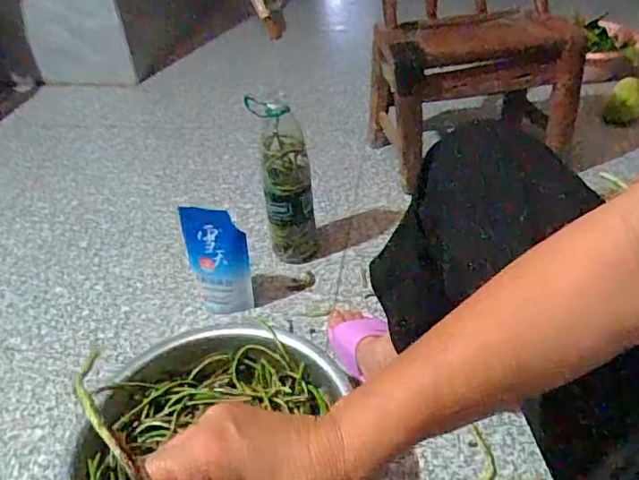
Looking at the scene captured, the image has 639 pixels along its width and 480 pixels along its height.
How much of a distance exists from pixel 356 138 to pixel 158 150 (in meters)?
0.528

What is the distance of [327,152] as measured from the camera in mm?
1361

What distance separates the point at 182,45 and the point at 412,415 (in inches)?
70.95

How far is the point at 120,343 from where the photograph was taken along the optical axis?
35.76 inches

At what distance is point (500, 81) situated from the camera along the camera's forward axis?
110.3cm

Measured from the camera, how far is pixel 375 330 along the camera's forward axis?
0.798 m

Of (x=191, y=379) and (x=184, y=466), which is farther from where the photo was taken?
(x=191, y=379)

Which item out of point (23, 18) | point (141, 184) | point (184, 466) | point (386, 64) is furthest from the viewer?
point (23, 18)

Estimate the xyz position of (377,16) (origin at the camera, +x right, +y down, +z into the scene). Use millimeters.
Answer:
(270, -1043, 2510)

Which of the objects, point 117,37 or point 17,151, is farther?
point 117,37

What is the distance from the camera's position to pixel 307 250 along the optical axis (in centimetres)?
101.3

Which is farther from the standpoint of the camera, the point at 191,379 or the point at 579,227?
the point at 191,379

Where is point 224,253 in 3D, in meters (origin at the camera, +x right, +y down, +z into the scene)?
(-0.154, 0.022, 0.870)

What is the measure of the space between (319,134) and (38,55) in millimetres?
1046

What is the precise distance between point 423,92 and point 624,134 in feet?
2.089

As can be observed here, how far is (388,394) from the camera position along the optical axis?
30.5cm

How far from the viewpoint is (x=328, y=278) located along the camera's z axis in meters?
0.988

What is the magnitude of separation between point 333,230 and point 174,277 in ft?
1.070

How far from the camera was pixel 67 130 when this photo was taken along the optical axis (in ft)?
5.205

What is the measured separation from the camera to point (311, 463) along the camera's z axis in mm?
282

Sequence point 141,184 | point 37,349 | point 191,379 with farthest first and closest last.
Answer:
1. point 141,184
2. point 37,349
3. point 191,379

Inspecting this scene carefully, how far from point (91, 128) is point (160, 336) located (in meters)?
0.907

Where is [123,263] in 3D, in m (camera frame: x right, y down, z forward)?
(-0.389, 0.047, 1.065)
